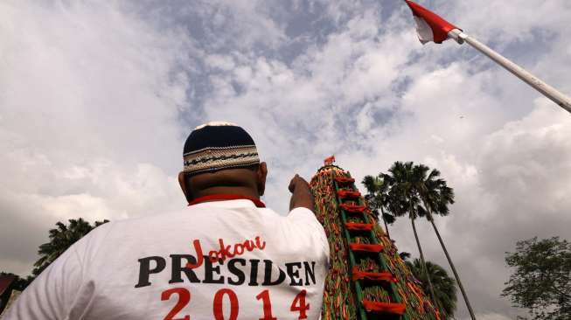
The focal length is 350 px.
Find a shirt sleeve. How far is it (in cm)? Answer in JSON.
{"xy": [311, 226], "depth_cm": 82.2}
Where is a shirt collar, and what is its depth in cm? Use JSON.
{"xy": [226, 204], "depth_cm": 76.6}
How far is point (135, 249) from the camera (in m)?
0.645
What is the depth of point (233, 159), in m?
0.859
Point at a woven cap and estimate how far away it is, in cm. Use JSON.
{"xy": [219, 148], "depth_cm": 85.8}
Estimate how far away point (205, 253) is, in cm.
68.0
